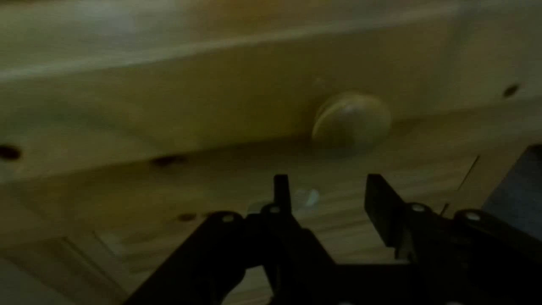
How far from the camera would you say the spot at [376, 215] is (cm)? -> 15.6 centimetres
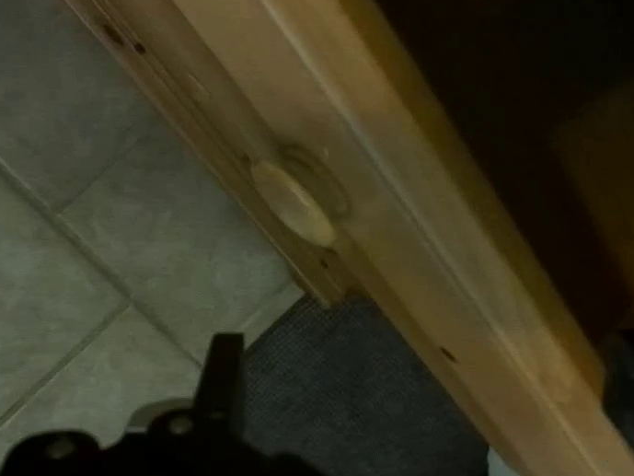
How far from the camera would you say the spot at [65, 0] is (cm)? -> 77.7 centimetres
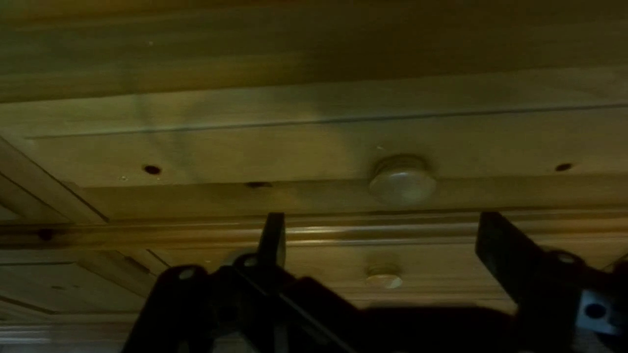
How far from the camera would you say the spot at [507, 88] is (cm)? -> 18.3 centimetres
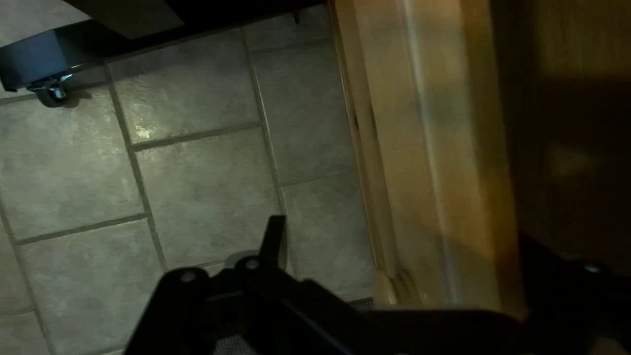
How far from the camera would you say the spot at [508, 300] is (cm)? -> 13.0 centimetres
